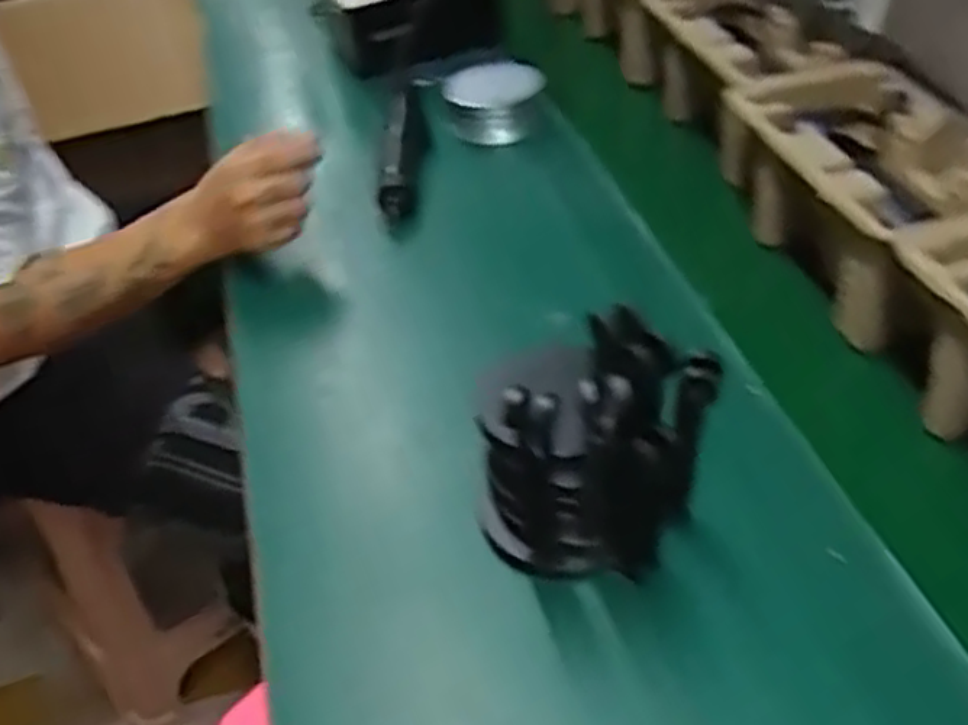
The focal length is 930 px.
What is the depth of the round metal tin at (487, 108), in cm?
91.9
